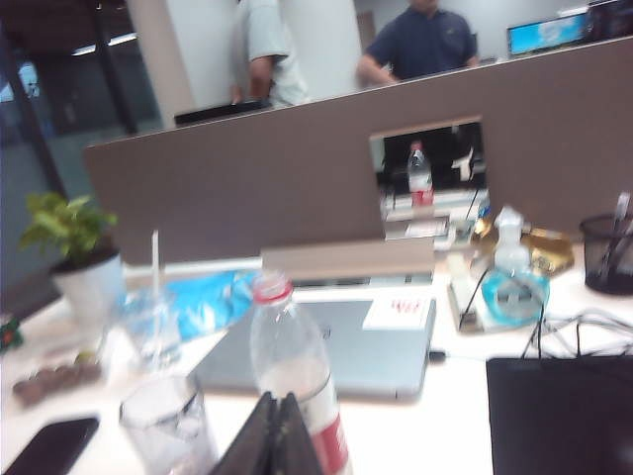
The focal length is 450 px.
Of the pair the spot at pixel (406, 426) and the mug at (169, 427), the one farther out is the spot at pixel (406, 426).
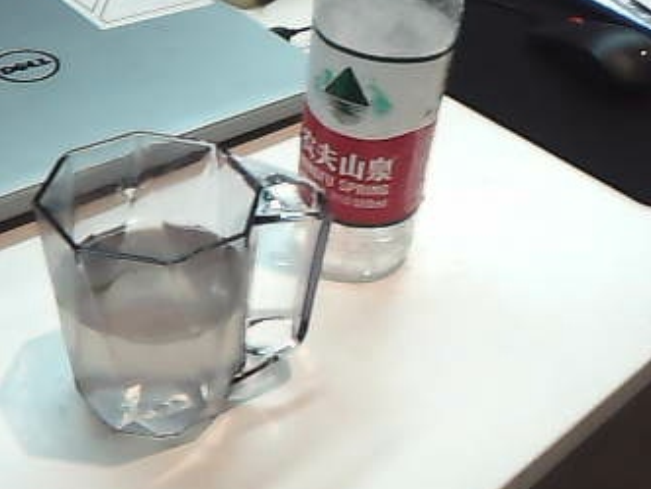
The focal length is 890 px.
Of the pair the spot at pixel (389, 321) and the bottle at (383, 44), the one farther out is the spot at pixel (389, 321).
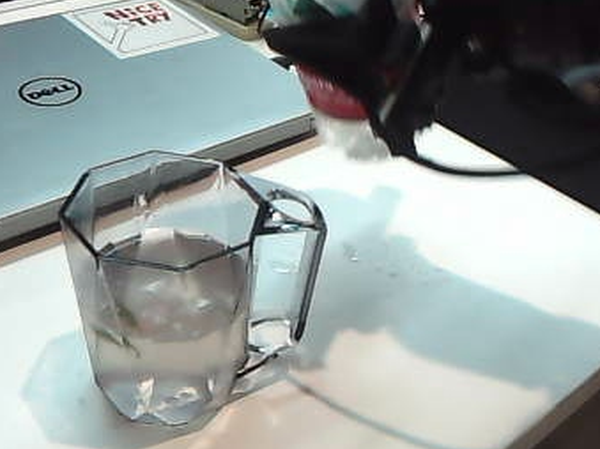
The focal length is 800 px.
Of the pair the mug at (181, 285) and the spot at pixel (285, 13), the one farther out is the spot at pixel (285, 13).
